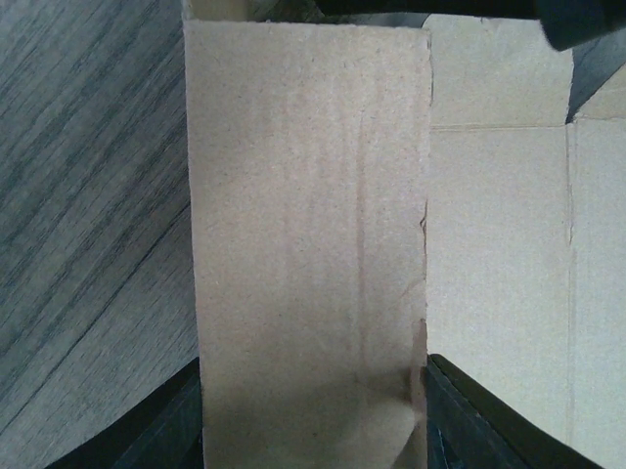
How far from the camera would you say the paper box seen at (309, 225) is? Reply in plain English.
Its depth is about 7.4 cm.

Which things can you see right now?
I can see pieces of brown cardboard, dark gripper fingers, a black object at the top, and a grey wood-grain surface.

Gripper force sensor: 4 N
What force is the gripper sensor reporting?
The gripper force sensor reads 4 N.

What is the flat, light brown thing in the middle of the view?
It looks like a piece of cardboard.

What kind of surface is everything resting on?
A grey wood-grain surface.

